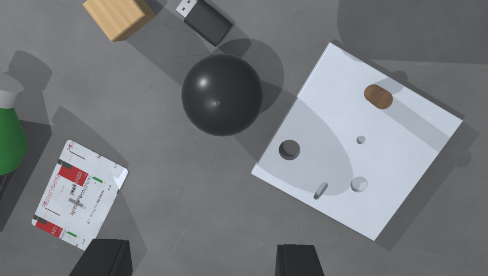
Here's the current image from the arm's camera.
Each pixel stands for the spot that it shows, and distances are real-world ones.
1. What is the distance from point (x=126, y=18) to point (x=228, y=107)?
4 inches.
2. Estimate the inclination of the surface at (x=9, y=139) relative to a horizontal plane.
78 degrees.
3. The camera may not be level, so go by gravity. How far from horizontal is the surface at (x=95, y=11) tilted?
0 degrees.
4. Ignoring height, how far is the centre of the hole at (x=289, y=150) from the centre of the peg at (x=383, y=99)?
3 inches.
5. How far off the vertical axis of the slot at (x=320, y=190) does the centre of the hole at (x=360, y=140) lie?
2 inches.
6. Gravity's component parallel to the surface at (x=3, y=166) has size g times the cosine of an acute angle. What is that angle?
22 degrees.
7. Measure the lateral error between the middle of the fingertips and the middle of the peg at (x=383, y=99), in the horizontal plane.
4 inches.
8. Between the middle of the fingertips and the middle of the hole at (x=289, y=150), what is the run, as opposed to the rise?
2 inches.
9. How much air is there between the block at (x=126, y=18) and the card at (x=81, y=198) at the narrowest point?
4 inches.
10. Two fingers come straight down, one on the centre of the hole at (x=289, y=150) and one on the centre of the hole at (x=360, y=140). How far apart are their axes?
2 inches.
